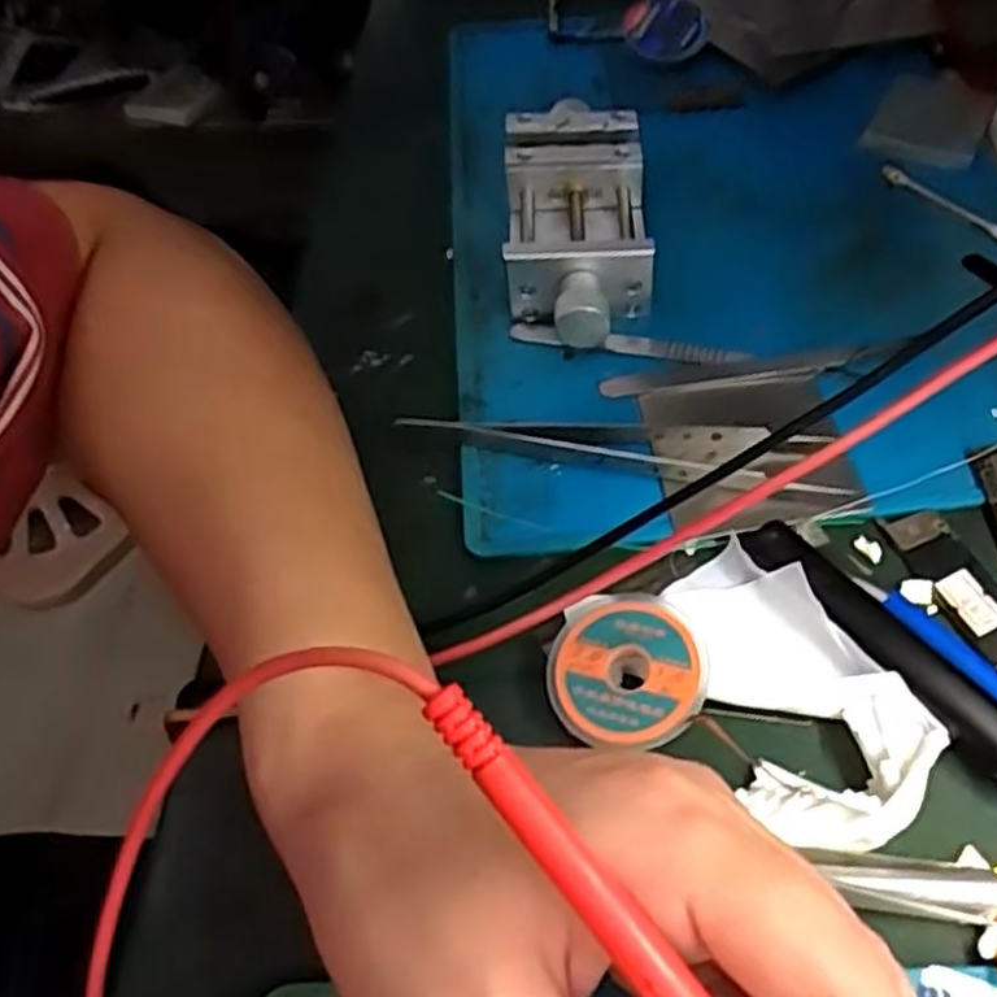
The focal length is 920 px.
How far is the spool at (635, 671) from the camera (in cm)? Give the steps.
Opposite edges: (546, 671), (707, 671)
True size ≈ 4.6 cm
Size in pixels = 707 - 546 = 161 px
Depth = focal length · true size / size in pixels = 920 · 4.6 / 161 = 26.3 cm
